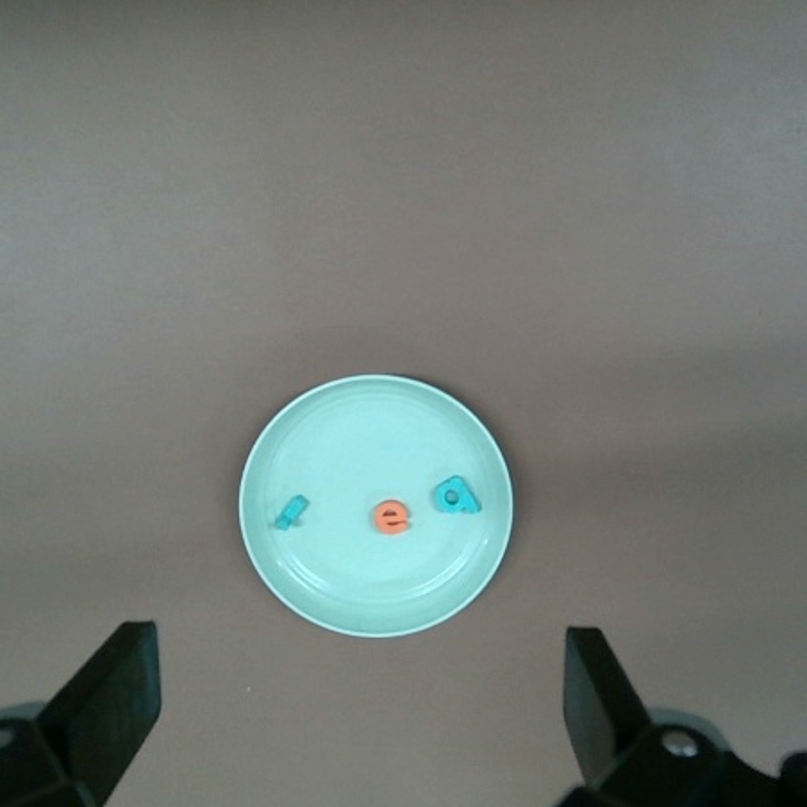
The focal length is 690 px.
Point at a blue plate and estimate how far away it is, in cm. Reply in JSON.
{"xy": [366, 441], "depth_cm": 51.3}
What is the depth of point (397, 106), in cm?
47.9
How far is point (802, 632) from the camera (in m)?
0.540
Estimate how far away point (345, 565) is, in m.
0.528
